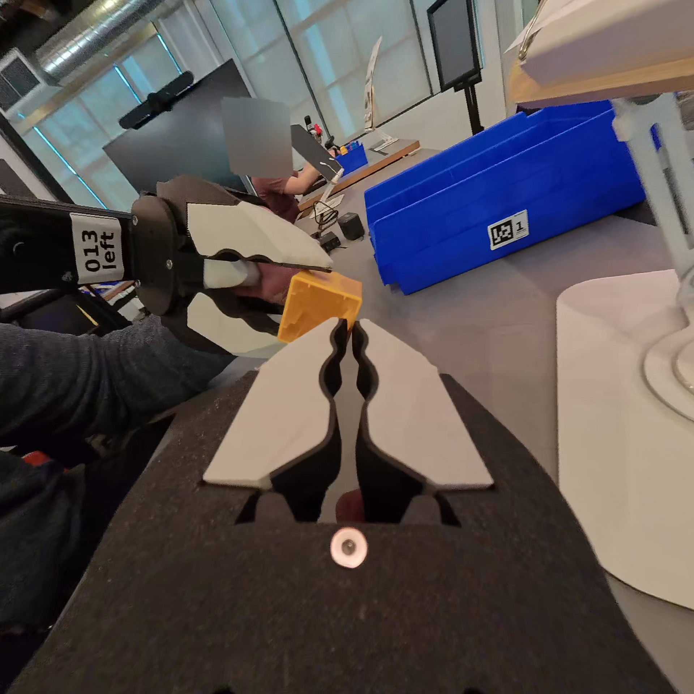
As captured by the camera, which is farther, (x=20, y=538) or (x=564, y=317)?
(x=20, y=538)

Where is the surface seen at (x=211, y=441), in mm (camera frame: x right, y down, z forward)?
(-33, 23, 71)

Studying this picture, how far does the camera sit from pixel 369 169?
64.17 inches

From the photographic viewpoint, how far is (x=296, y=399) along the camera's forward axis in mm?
83

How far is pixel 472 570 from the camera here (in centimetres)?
4.7

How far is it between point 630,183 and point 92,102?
6016mm

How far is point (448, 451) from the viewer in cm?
7.0

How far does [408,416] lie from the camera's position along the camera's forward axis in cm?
7.8

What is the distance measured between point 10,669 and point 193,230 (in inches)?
13.16

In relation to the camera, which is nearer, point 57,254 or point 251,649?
point 251,649

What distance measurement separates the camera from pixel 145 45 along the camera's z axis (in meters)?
3.597

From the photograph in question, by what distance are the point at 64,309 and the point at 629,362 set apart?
2280 millimetres

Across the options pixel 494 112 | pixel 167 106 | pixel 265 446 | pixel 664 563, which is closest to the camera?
pixel 265 446

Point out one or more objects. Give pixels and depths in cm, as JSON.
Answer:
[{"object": "blue bin", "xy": [488, 210], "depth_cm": 30.3}, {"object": "grey table", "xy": [469, 338], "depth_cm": 26.8}, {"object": "block", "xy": [319, 300], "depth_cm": 13.0}]

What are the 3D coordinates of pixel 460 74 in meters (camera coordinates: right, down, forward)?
(0.531, -1.277, 1.365)

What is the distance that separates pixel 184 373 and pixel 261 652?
385 mm

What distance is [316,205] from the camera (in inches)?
59.95

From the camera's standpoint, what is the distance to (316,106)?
4.129 meters
